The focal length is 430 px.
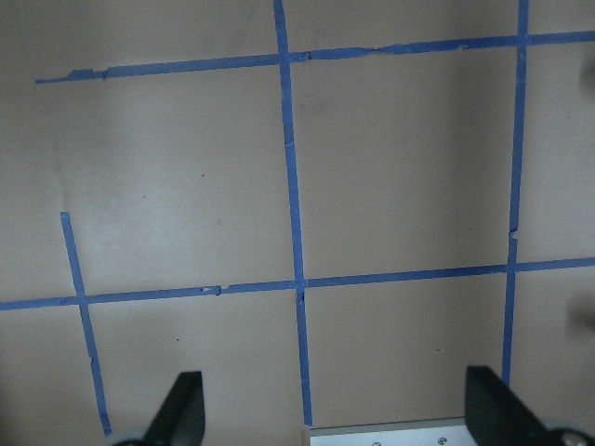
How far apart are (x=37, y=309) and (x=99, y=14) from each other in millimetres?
326

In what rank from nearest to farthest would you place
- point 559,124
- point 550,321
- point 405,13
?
1. point 405,13
2. point 559,124
3. point 550,321

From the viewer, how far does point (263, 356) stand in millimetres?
503

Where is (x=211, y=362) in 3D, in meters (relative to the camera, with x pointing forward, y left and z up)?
(0.505, 0.107, -0.168)

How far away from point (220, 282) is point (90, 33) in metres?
0.284

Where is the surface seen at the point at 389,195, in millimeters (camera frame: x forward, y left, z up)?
(460, -92, 26)

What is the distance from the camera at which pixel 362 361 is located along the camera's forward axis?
507 millimetres

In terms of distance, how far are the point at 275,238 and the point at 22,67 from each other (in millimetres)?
306

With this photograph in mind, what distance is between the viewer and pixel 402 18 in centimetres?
41.8

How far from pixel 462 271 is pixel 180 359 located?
33.9 centimetres

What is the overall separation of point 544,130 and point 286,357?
1.232 ft

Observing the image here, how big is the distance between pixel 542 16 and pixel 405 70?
0.466 feet

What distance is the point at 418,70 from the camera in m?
0.430

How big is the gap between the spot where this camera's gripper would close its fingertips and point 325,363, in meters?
0.365

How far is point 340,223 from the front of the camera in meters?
0.467

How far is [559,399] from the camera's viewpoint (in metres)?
0.523

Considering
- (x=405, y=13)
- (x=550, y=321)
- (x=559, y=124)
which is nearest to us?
(x=405, y=13)

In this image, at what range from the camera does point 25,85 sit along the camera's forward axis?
42.8cm

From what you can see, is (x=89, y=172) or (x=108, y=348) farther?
(x=108, y=348)

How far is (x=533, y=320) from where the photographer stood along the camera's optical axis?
497mm

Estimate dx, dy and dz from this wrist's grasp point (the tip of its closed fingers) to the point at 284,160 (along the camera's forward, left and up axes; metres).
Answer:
(0.290, 0.031, 0.123)

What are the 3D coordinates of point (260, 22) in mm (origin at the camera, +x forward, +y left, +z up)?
(418, 41, 192)

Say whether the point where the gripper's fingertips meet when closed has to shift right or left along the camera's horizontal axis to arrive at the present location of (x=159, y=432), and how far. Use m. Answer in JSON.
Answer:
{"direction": "left", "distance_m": 0.048}

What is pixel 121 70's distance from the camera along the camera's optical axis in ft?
1.398

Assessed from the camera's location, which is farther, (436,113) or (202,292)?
(202,292)

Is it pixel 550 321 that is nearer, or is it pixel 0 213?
pixel 0 213

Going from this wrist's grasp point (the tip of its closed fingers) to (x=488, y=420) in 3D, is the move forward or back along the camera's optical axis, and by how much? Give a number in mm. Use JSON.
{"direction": "back", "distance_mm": 33}
